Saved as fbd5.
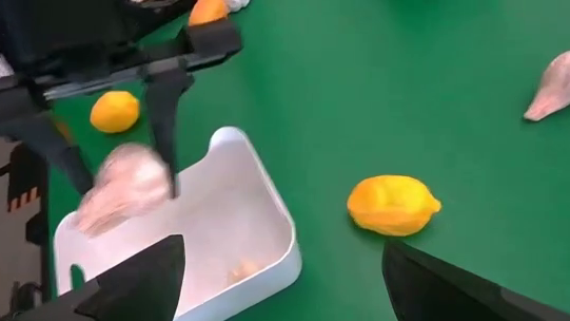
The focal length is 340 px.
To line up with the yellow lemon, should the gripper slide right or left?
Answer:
Right.
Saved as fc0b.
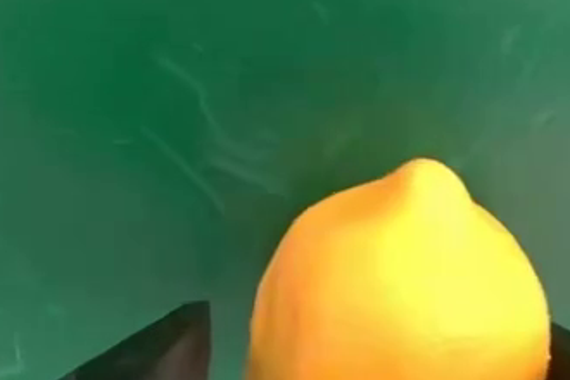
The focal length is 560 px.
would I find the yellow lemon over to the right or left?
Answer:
Right.
